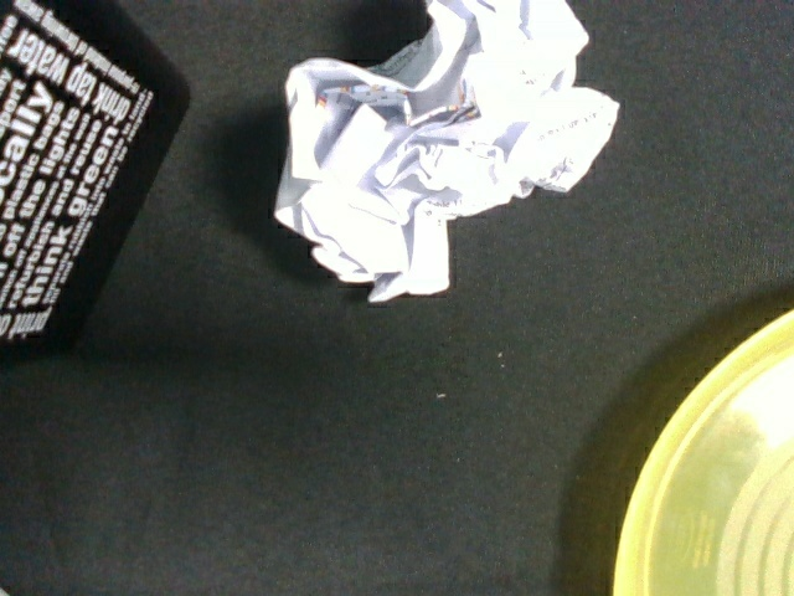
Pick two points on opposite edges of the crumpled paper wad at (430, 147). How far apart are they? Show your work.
True size: about 8.4 cm
Endpoints: (279, 223), (575, 75)
Size in pixels = sqrt((575 - 279)^2 + (223 - 75)^2) = 331 px
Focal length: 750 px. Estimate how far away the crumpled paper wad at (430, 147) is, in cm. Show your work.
Distance = focal length * true size / size in pixels = 750 * 8.4 / 331 = 19.0 cm
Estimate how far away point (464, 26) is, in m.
0.184
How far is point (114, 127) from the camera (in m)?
0.188
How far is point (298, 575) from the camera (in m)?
0.233
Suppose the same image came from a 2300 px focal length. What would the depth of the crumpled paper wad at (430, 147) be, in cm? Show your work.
Distance = focal length * true size / size in pixels = 2300 * 8.4 / 331 = 58.4 cm
